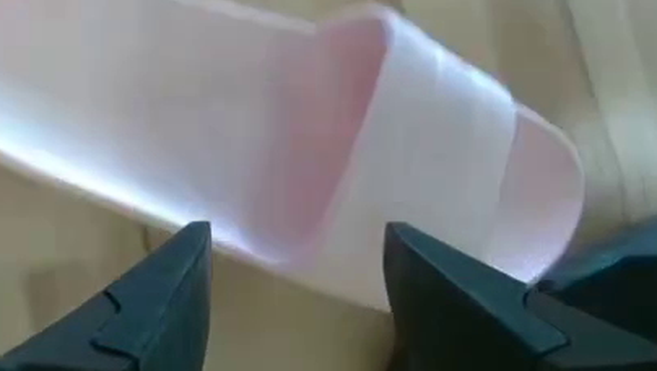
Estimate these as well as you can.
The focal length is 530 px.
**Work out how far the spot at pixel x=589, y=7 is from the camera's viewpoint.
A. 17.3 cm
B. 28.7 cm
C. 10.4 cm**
B

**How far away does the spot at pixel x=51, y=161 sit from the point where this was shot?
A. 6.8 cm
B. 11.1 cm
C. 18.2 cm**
C

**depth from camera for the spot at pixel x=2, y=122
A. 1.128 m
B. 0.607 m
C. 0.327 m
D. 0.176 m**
D

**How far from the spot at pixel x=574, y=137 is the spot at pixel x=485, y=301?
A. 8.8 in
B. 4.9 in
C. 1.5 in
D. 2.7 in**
A

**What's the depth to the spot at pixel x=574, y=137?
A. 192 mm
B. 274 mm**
B

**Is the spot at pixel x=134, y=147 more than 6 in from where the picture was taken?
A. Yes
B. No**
A

